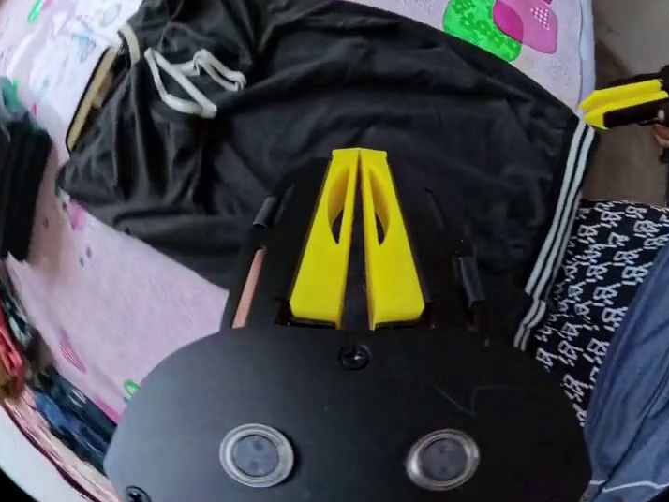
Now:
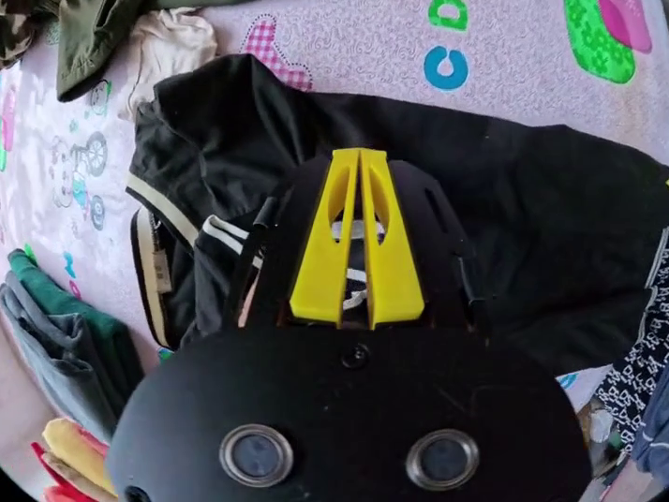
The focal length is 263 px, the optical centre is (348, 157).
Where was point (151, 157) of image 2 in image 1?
[142, 15]
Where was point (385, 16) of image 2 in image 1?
out of view
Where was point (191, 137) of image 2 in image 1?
[169, 6]
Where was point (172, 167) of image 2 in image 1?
[150, 24]
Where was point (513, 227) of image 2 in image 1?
[335, 114]
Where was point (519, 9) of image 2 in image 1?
out of view
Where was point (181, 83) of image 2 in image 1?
out of view
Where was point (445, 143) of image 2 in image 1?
[301, 42]
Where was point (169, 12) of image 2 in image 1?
out of view
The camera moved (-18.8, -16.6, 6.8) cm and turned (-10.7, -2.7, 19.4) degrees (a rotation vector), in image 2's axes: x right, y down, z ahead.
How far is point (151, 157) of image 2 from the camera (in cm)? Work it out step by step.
Same point in image 1: (142, 15)
Lens distortion: too large to triangulate
Estimated depth ≈ 22.9 cm
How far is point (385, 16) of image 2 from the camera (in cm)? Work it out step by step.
Same point in image 1: out of view, so can't triangulate
Estimated depth ≈ 23.3 cm
